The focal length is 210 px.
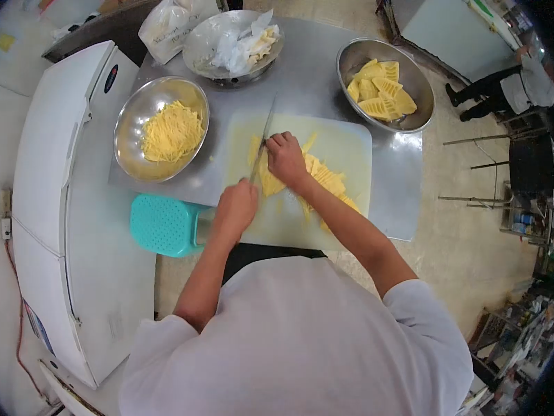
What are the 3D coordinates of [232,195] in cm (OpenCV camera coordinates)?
(-7.6, -2.2, 36.2)

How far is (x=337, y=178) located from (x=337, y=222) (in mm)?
153

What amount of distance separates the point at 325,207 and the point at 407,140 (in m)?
0.412

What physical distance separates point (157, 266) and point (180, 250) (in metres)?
0.734

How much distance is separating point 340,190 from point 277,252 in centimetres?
21.6

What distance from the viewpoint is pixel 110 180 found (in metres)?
0.578

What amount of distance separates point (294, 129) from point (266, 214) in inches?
9.01

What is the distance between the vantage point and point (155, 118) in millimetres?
506

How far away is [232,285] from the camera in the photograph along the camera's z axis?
0.413 meters

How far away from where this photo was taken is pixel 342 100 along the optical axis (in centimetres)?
58.4

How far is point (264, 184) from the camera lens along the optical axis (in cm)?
52.3

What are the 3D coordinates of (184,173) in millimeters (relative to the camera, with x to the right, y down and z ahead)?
(-278, -103, 591)

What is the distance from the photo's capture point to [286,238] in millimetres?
487

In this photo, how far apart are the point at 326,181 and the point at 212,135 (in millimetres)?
340

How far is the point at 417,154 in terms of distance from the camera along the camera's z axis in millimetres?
571

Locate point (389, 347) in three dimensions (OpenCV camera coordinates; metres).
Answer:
(0.122, 0.146, 0.166)

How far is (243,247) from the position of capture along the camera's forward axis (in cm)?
49.2

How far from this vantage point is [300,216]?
508mm
